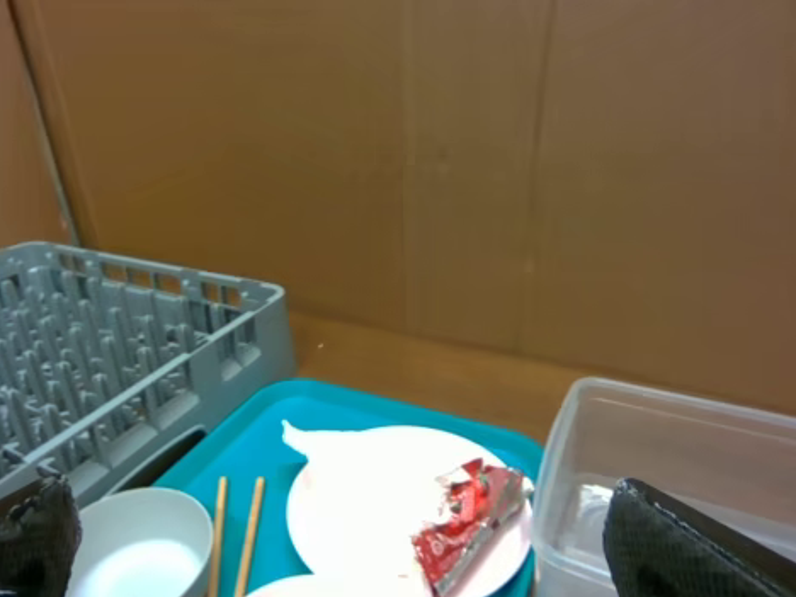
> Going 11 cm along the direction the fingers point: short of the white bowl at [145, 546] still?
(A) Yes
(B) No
A
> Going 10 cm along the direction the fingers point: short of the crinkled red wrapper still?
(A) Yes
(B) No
A
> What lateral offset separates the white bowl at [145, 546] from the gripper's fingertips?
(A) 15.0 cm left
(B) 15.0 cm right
A
